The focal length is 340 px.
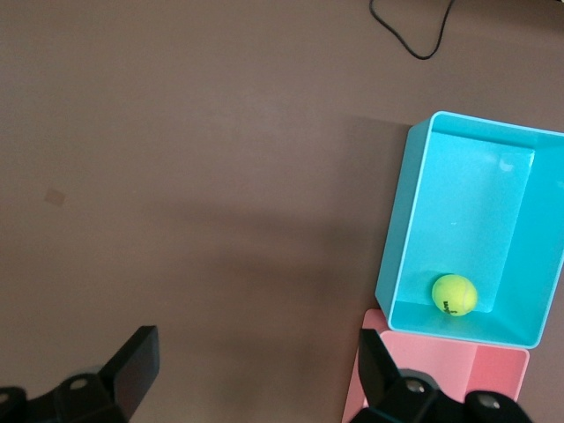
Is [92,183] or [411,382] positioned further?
[92,183]

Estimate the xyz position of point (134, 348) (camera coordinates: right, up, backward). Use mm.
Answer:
(-57, -51, -128)

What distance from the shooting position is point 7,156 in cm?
53.4

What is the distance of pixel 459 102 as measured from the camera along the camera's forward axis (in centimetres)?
55.4

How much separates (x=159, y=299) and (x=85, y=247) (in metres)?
0.15

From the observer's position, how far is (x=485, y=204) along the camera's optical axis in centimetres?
58.0

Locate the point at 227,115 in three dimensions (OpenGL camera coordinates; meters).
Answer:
(-0.089, 0.154, -0.540)

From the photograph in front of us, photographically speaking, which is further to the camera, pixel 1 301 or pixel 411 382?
pixel 1 301

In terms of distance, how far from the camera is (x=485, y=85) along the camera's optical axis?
552 mm

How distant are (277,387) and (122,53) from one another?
0.62 meters

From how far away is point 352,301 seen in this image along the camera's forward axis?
0.60 m

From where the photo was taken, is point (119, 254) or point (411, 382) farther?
point (119, 254)

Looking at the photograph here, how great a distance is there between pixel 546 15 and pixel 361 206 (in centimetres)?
41.9

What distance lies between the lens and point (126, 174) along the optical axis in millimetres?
546

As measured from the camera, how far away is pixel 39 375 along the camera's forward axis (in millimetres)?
589

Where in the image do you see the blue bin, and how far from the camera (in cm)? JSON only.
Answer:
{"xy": [397, 255], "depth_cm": 52.0}

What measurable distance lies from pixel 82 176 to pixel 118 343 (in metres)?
0.29

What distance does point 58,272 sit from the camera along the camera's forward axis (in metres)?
0.56
